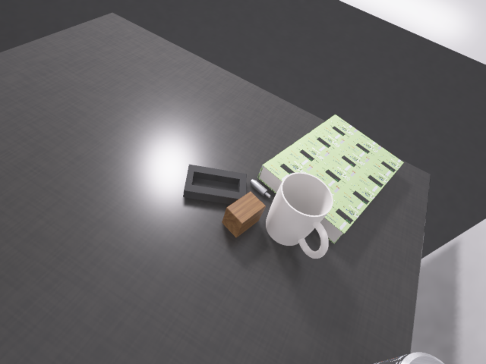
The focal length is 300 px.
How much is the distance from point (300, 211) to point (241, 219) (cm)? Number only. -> 12
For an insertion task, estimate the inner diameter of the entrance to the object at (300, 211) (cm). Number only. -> 7
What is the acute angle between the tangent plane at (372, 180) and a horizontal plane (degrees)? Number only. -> 0
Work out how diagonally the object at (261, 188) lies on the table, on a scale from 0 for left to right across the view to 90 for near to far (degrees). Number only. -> 42
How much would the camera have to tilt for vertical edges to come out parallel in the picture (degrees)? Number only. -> 49
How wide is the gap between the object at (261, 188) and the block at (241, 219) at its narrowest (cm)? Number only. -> 4
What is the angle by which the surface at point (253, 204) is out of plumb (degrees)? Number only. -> 90
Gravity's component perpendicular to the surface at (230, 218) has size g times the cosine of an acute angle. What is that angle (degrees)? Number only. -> 90
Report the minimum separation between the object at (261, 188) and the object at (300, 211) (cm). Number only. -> 2
